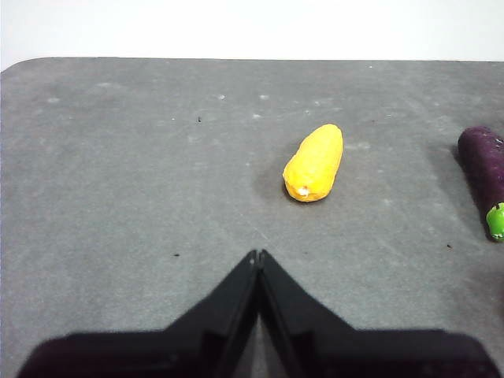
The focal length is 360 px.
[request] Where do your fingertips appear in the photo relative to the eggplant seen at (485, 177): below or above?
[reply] Below
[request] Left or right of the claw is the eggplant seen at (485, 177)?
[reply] Right
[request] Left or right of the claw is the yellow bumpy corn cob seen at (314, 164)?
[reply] Right
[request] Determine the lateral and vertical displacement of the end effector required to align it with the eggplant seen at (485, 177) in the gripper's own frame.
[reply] Right 21.4 cm and down 3.6 cm
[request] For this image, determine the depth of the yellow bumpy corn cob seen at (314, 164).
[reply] 32.9 cm
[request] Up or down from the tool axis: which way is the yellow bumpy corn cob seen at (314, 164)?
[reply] Down
